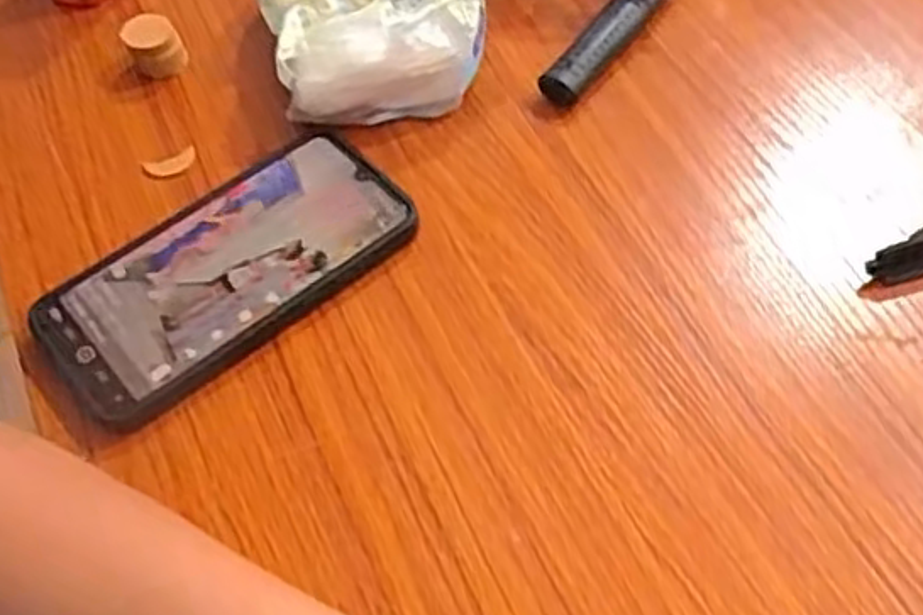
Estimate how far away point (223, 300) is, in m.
0.44
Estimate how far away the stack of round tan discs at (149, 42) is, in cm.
52.7
